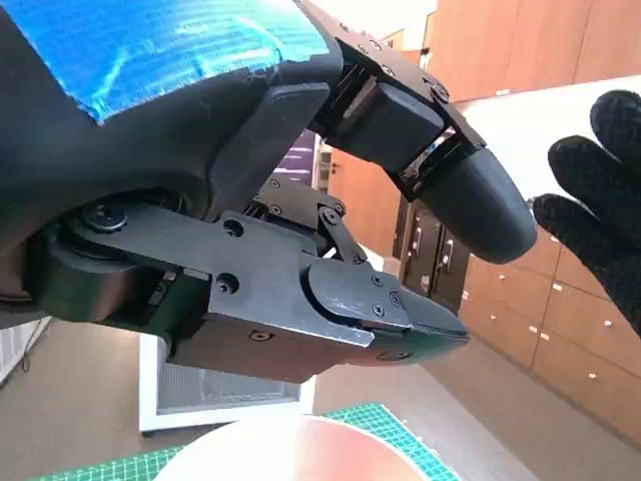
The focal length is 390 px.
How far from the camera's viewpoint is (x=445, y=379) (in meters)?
1.909

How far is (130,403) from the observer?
1499mm

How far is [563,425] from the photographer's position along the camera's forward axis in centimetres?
165.3

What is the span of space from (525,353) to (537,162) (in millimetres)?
1082

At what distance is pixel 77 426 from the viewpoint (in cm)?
135.5

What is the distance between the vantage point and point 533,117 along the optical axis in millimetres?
2299

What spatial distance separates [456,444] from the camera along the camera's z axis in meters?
1.478

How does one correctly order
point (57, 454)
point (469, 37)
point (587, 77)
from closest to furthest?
point (57, 454) → point (587, 77) → point (469, 37)

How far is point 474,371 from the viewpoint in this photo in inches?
79.17

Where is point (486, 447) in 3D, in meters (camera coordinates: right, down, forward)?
(0.635, 0.777, 1.480)

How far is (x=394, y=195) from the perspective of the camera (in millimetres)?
3419

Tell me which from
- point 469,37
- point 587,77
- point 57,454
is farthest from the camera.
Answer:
point 469,37

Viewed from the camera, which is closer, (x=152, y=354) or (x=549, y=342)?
(x=152, y=354)

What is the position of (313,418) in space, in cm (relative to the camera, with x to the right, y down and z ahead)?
(-0.5, 15.2, 33.9)

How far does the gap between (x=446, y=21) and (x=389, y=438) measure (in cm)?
297.1

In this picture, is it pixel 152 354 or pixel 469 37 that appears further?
pixel 469 37

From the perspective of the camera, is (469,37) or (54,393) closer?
(54,393)

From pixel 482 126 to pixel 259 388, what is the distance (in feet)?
7.363

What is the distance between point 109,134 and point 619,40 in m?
2.158

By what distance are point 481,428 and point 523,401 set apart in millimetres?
357

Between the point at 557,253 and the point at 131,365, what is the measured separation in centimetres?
209.9

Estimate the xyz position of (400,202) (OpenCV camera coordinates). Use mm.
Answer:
(688, -340, 3345)

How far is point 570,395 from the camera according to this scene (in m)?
1.838
